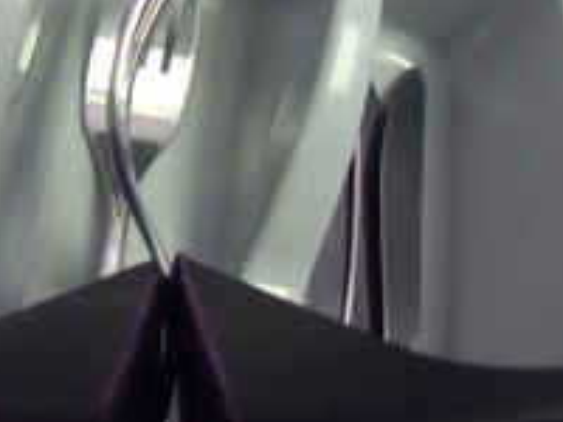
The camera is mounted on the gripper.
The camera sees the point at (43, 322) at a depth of 2.8 inches.
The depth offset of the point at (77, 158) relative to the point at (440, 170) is -1.4 inches.
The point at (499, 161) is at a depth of 6.3 inches.
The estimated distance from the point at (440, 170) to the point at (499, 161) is 0.9 inches.
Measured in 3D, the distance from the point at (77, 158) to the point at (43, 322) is 3.1 inches.
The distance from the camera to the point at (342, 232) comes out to 6.5 inches.
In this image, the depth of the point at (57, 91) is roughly 5.6 inches.
